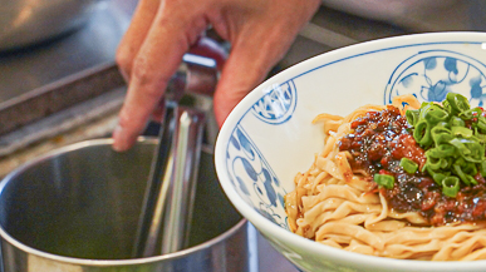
**Question:** From the camera, how far is the blue and white ceramic bowl near (430,78), in cm? No need to be exact.
**Answer:** 80cm.

**Question:** Say the depth of the metal tongs. I need it in cm. No need to be exact.
**Answer:** 86cm.

**Question:** I'd like the distance from the camera to the surface at (481,58). I need it in cm. No need to be exact.
**Answer:** 79cm.

**Question:** Given 100cm, is the surface at (459,198) nearer the camera than that? Answer yes or no.
**Answer:** Yes.

**Question:** How much distance lies between the blue and white ceramic bowl near (430,78) and the metal tongs near (178,156), point to point, in cm? No need to be exact.
**Answer:** 14cm.

**Question:** So how far away from us is the surface at (338,161) in this picture, in cm? No need to be exact.
**Answer:** 75cm.

**Question:** If I'm looking through this camera, how far away is the surface at (37,74), in cm? No need to be exact.
**Answer:** 104cm.

**Question:** What is the true 3D distance from the surface at (481,58) to the surface at (37,74), in cm? No need to be exact.
**Answer:** 34cm.

